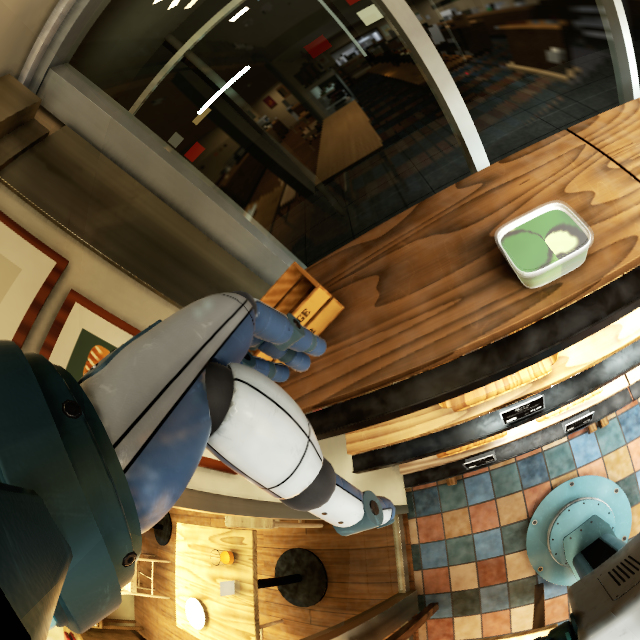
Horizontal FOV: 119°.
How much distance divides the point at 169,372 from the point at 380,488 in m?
1.484

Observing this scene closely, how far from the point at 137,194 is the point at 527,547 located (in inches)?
82.69

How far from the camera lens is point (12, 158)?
416mm

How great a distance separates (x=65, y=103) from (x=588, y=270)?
1339 millimetres

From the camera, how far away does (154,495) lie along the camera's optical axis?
0.050 m

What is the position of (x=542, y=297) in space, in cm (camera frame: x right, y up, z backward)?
(31.4, 3.2, -35.4)

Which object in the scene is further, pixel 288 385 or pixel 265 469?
pixel 288 385

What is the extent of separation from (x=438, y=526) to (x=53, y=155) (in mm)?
2178

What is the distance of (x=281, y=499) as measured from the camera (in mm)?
92

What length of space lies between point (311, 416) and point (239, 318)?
1.550 feet

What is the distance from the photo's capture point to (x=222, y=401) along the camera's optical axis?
77 millimetres

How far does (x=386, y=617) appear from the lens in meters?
0.842

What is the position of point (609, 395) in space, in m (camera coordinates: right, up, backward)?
(0.881, -0.230, -0.618)

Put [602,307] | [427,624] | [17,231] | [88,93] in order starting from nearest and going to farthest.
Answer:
[602,307], [17,231], [88,93], [427,624]

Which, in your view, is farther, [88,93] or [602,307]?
[88,93]

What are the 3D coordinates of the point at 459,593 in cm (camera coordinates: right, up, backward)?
(69.1, -135.5, -97.7)

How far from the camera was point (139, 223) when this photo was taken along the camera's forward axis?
771 millimetres

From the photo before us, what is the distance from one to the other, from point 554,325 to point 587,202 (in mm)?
237

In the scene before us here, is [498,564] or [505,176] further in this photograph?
[498,564]

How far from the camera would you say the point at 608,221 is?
0.314 m

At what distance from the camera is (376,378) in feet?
1.549

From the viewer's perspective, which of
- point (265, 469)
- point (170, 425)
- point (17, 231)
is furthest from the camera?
point (17, 231)

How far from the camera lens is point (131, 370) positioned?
0.061 metres
